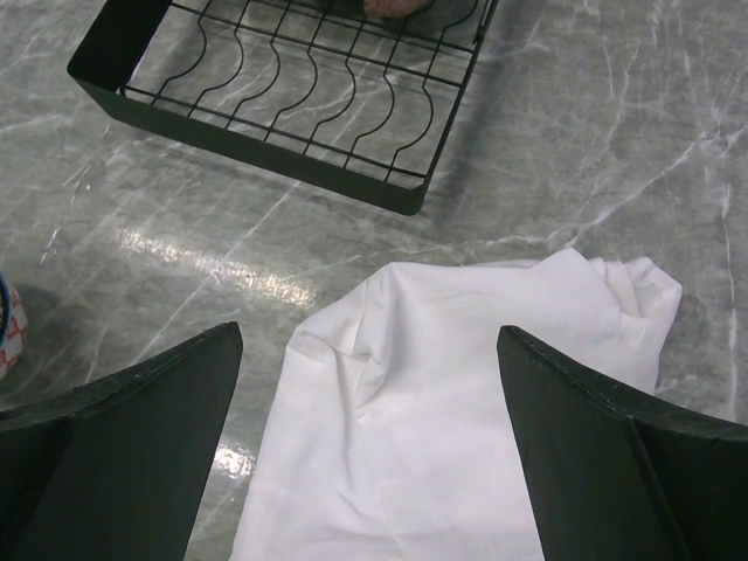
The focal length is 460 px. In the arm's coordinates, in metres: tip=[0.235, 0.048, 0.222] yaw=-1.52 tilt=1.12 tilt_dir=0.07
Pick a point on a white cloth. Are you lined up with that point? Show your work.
White cloth: at (388, 462)
Where the gripper would land if it went straight down: (385, 366)
Error right in the image ~ 0.002 m
Error up in the image ~ -0.066 m
Image right, in the arm's axes = (cos(yaw), sin(yaw)) = (cos(-1.52), sin(-1.52)) = (0.051, -0.999)
Image up, in the arm's axes = (-sin(yaw), cos(yaw)) = (0.999, 0.051)
Move = error right * image right + error up * image up = 0.002 * (0.051, -0.999) + (-0.066) * (0.999, 0.051) = (-0.066, -0.005) m
Goal = tip + move = (0.235, 0.048) + (-0.066, -0.005) = (0.169, 0.043) m
Distance to move = sqrt((-0.066)**2 + (-0.005)**2) = 0.066 m
Lined up (within 0.02 m)? 0.066 >= 0.02, so no
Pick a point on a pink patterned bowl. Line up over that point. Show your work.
Pink patterned bowl: at (14, 324)
Where the gripper would land if it went straight down: (385, 366)
Error right in the image ~ -0.263 m
Error up in the image ~ 0.027 m
Image right, in the arm's axes = (cos(yaw), sin(yaw)) = (cos(-1.52), sin(-1.52)) = (0.051, -0.999)
Image up, in the arm's axes = (-sin(yaw), cos(yaw)) = (0.999, 0.051)
Move = error right * image right + error up * image up = -0.263 * (0.051, -0.999) + 0.027 * (0.999, 0.051) = (0.014, 0.264) m
Goal = tip + move = (0.235, 0.048) + (0.014, 0.264) = (0.249, 0.312) m
Distance to move = sqrt(0.014**2 + 0.264**2) = 0.264 m
Lined up to begin with (within 0.02 m)? 0.264 >= 0.02, so no
